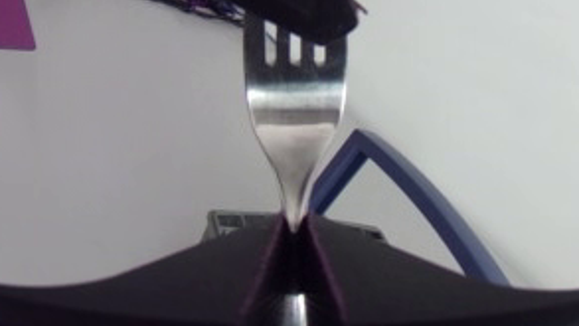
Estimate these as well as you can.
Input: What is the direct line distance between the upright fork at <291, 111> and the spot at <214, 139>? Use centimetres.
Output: ~49.4cm
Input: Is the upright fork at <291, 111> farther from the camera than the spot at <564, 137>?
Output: nope
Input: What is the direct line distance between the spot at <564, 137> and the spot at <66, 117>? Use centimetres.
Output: ~69.3cm
